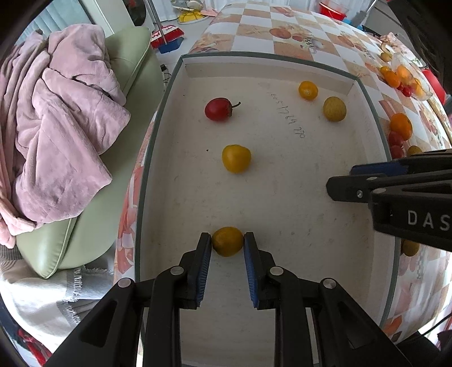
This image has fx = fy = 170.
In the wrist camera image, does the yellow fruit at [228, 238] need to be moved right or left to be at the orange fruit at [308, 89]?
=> right
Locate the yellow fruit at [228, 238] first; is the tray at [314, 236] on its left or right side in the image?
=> right
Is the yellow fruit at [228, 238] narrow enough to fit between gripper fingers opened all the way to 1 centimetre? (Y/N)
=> N
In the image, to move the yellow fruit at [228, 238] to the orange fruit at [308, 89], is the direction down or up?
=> up
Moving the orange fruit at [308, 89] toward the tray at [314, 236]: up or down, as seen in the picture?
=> down
